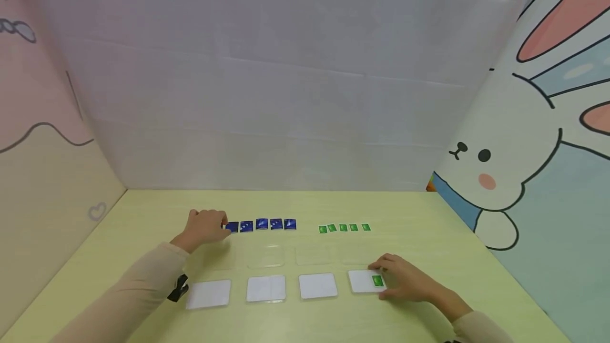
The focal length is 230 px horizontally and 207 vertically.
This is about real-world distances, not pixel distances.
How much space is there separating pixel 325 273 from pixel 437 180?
528mm

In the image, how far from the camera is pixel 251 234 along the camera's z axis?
0.572 m

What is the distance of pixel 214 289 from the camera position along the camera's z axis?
0.446 m

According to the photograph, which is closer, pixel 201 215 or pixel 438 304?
pixel 438 304

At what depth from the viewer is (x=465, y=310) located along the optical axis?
1.256ft

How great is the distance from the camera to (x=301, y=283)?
18.87 inches

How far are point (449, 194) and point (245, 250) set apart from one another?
0.653 meters

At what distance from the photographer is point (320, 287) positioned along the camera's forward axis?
47.5 centimetres

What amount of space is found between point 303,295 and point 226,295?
0.151 meters

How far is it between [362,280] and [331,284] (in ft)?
0.231

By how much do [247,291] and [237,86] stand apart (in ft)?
1.591

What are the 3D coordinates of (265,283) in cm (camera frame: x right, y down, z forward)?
(-8.5, 25.5, 46.7)

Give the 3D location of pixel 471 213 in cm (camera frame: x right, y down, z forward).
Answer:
(47.2, 13.4, 65.0)

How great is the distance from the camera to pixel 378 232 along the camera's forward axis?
0.617 meters

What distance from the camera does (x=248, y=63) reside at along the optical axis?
501 mm

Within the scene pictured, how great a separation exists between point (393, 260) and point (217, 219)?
389 millimetres

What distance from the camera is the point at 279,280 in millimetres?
476

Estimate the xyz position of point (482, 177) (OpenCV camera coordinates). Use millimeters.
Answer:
(481, 18, 622)

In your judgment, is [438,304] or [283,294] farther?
[283,294]

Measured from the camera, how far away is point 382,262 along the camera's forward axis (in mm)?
499
